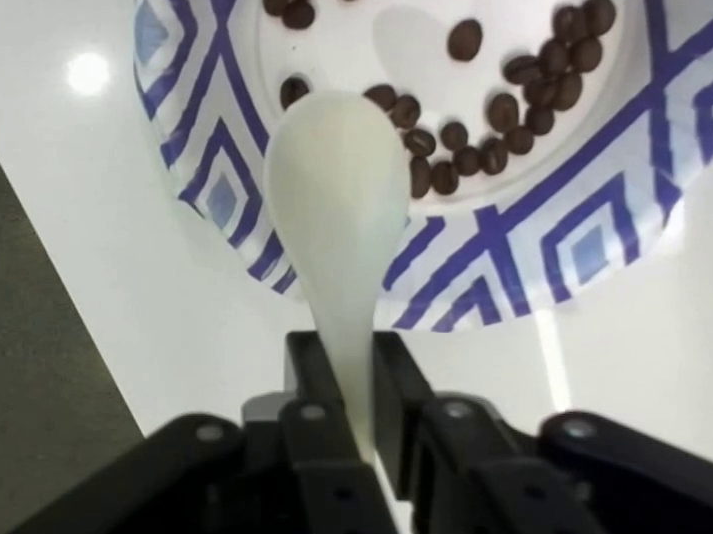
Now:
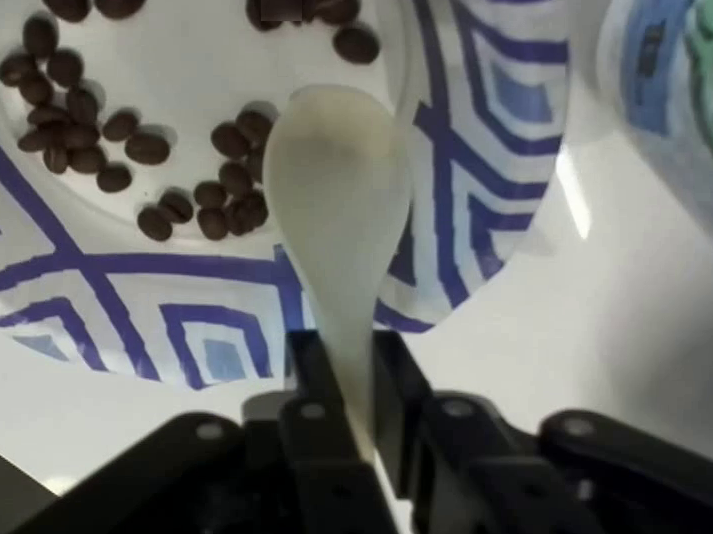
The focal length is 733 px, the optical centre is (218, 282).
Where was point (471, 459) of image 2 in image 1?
on the gripper
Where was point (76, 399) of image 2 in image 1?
hidden
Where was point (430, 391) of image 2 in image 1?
on the gripper
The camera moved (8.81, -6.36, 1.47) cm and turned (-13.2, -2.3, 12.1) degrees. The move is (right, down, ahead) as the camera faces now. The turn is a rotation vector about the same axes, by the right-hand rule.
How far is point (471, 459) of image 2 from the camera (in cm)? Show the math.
Same point in image 1: it moves with the camera, so can't triangulate
Estimated depth ≈ 10.7 cm
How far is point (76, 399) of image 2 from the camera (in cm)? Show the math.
Same point in image 1: hidden, so can't triangulate
Estimated depth ≈ 28.9 cm
